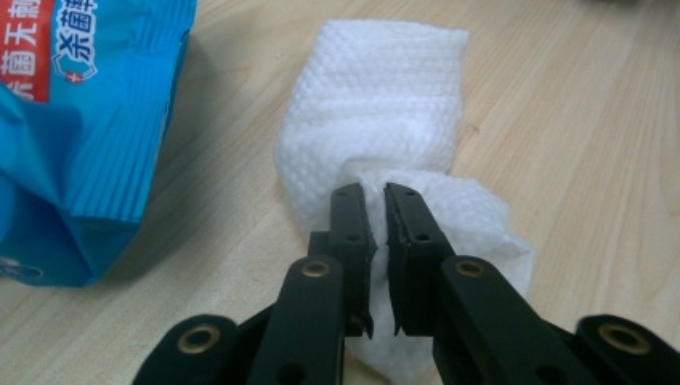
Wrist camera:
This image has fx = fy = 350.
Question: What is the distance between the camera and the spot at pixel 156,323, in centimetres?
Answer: 9.6 centimetres.

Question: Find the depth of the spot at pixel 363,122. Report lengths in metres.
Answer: 0.098 metres.

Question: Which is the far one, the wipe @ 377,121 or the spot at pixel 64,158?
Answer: The wipe @ 377,121.

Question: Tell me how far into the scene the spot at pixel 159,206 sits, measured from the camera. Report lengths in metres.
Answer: 0.111 metres.

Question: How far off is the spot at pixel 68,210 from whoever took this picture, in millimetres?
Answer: 64 millimetres.

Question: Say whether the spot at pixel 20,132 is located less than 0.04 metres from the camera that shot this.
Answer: No.

